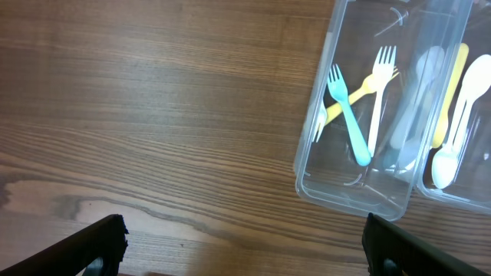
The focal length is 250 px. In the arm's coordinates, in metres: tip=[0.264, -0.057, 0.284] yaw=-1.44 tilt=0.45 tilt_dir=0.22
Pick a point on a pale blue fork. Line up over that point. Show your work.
Pale blue fork: pixel (338, 89)
Where the gripper would land: (253, 159)
Gap right in the picture ≈ 0.130 m
Gap up in the picture ≈ 0.110 m
Picture right, in the arm's axes = (cos(yaw), sin(yaw)) = (cos(-1.44), sin(-1.44)) = (0.130, -0.991)
Picture up, in the arm's axes = (-sin(yaw), cos(yaw)) = (0.991, 0.130)
Move = gap right × picture right + gap up × picture up = 0.130 × (0.130, -0.991) + 0.110 × (0.991, 0.130) = (0.126, -0.115) m
Target = tip + move = (0.264, -0.057) + (0.126, -0.115) = (0.390, -0.172) m
Length of the move = √(0.126² + (-0.115)²) = 0.171 m
Lined up before the move (within 0.02 m)? 0.171 ≥ 0.02, so no
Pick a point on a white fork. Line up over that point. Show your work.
White fork: pixel (384, 64)
Where the gripper would land: (253, 159)
Gap right in the picture ≈ 0.200 m
Gap up in the picture ≈ 0.148 m
Picture right, in the arm's axes = (cos(yaw), sin(yaw)) = (cos(-1.44), sin(-1.44)) = (0.130, -0.991)
Picture up, in the arm's axes = (-sin(yaw), cos(yaw)) = (0.991, 0.130)
Move = gap right × picture right + gap up × picture up = 0.200 × (0.130, -0.991) + 0.148 × (0.991, 0.130) = (0.173, -0.179) m
Target = tip + move = (0.264, -0.057) + (0.173, -0.179) = (0.437, -0.236) m
Length of the move = √(0.173² + (-0.179)²) = 0.249 m
Lined up before the move (within 0.02 m)? 0.249 ≥ 0.02, so no
